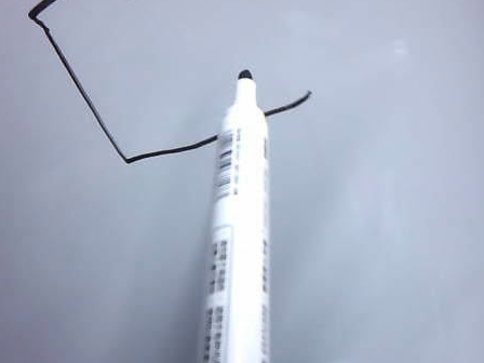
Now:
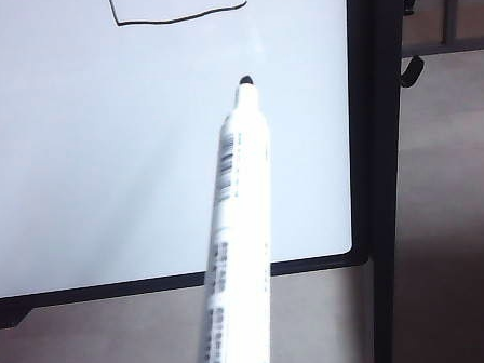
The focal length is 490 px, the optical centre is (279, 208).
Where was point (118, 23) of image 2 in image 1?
[126, 160]
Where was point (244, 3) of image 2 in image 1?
[307, 96]
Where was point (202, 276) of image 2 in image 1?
out of view
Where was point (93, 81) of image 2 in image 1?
[120, 236]
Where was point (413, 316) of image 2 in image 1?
out of view
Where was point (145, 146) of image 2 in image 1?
hidden
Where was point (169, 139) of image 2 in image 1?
hidden
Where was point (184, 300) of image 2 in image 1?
hidden
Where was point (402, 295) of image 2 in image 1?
out of view
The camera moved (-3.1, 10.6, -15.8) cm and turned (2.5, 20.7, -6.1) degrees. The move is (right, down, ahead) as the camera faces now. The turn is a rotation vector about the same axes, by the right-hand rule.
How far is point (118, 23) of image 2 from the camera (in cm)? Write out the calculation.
In image 1: (126, 160)
Lens distortion: small
Corrected for the turn = (126, 160) rotated by (-2.5, -20.7, 6.1) degrees = (-96, 144)
Disparity in x = -96 - 118 = -214 px
Pixels from centre = -96 - 279 = -375 px
Depth = (focal length · move right - pixels from centre · move ahead) / disparity = (490 · (-3.1) - (-375) · (-15.8)) / (-214) = (-1519 - 5925) / (-214) = -7444 / (-214) = 34.8 cm
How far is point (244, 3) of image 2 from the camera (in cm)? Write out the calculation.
In image 1: (307, 96)
Lens distortion: small
Corrected for the turn = (307, 96) rotated by (-2.5, -20.7, 6.1) degrees = (137, 108)
Disparity in x = 137 - 244 = -107 px
Pixels from centre = 137 - 279 = -142 px
Depth = (focal length · move right - pixels from centre · move ahead) / disparity = (490 · (-3.1) - (-142) · (-15.8)) / (-107) = (-1519 - 2243.6) / (-107) = -3762.6 / (-107) = 35.2 cm
